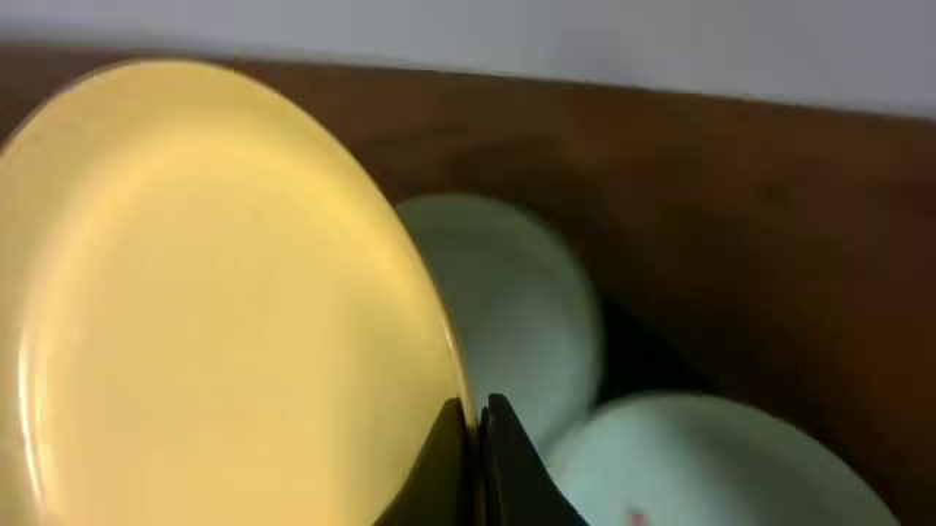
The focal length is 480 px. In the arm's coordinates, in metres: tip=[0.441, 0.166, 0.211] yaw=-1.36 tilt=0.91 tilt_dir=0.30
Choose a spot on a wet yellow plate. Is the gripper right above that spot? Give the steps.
Wet yellow plate: at (231, 373)
Spot straight below the gripper: (504, 483)
Offset right in the image: about -0.074 m
Offset up in the image: about 0.022 m
Image right, in the arm's axes = (cos(yaw), sin(yaw)) = (cos(-1.36), sin(-1.36)) = (0.209, -0.978)
Image up, in the arm's axes = (-sin(yaw), cos(yaw)) = (0.978, 0.209)
Move = offset right * image right + offset up * image up = -0.074 * (0.209, -0.978) + 0.022 * (0.978, 0.209) = (0.006, 0.077) m
Goal = tip + move = (0.441, 0.166) + (0.006, 0.077) = (0.447, 0.243) m
Length of the move = sqrt(0.006^2 + 0.077^2) = 0.077 m
Lined up (within 0.02 m)? 0.077 >= 0.02, so no
